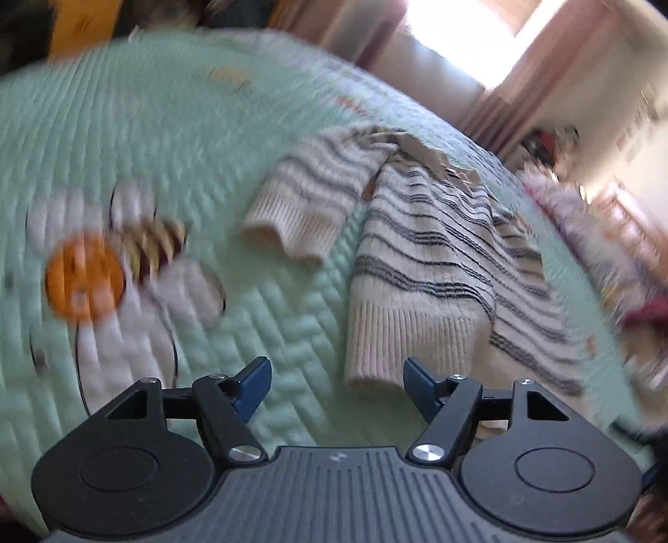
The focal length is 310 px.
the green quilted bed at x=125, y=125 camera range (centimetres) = 22.2
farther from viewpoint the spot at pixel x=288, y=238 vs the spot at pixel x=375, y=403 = spot at pixel x=288, y=238
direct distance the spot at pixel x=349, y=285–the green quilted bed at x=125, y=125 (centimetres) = 26.7
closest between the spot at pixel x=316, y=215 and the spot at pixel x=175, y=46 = spot at pixel x=316, y=215
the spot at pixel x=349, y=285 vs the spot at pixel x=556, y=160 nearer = spot at pixel x=349, y=285
